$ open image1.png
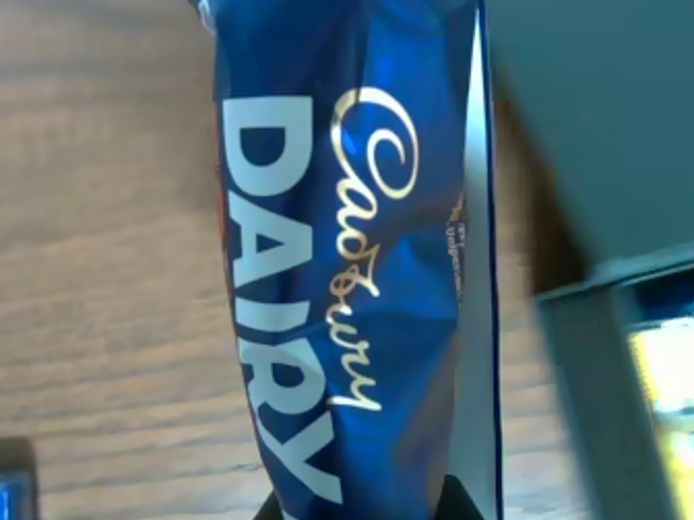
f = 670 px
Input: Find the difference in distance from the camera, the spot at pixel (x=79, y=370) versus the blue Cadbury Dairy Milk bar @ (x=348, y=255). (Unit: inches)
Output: Roughly 7.7 inches.
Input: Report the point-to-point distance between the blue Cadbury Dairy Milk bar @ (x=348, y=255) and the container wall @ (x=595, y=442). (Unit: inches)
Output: Roughly 8.2 inches.
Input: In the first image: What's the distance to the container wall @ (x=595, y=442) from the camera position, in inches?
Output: Roughly 9.5 inches.
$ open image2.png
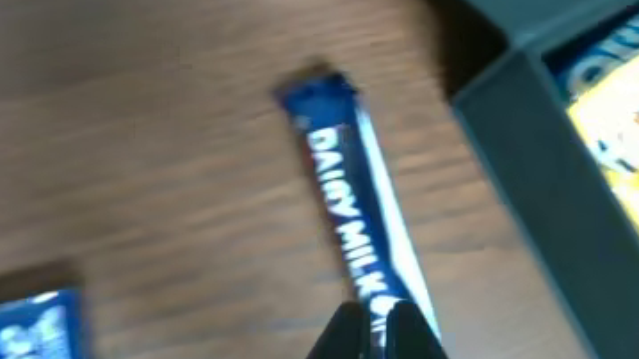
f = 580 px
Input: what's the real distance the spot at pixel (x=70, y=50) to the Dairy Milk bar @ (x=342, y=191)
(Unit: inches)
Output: Roughly 5.5 inches.
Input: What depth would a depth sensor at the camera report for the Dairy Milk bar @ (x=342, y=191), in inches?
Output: Roughly 9.8 inches.
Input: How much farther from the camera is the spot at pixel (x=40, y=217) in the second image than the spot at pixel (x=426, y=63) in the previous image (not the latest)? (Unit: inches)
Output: 7.4 inches.
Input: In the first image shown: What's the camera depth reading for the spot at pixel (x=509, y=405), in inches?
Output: Roughly 10.1 inches.
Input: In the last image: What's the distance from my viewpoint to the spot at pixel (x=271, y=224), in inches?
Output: Roughly 10.6 inches.
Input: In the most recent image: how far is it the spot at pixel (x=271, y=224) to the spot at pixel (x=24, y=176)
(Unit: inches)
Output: Roughly 4.2 inches.
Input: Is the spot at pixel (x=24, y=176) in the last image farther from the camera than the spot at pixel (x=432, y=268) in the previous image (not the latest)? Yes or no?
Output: Yes.
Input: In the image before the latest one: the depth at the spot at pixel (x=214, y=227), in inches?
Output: Roughly 10.5 inches.
